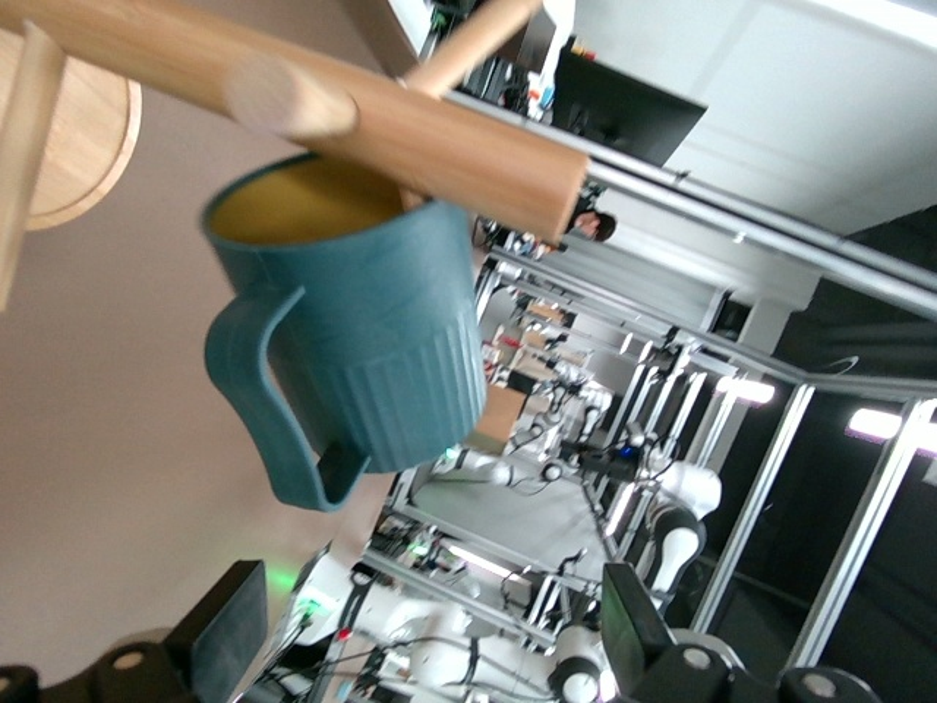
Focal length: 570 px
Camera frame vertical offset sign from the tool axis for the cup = up
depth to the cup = 168 mm
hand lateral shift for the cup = left by 28 mm
